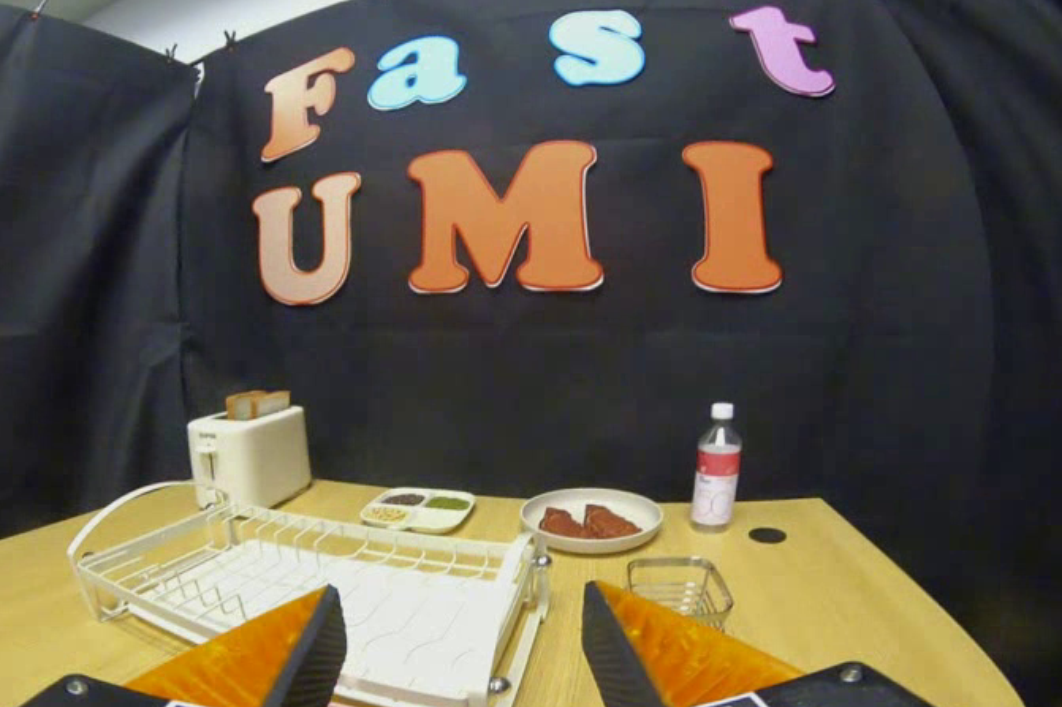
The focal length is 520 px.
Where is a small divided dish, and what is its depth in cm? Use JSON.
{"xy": [418, 510], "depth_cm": 74.7}
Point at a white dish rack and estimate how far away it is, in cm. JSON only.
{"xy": [312, 573], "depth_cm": 52.1}
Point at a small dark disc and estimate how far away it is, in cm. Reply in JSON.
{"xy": [766, 535], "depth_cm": 56.9}
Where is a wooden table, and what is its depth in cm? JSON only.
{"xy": [855, 630], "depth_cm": 31.3}
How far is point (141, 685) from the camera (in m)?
0.07
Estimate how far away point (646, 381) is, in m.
0.80
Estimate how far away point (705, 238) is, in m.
0.74
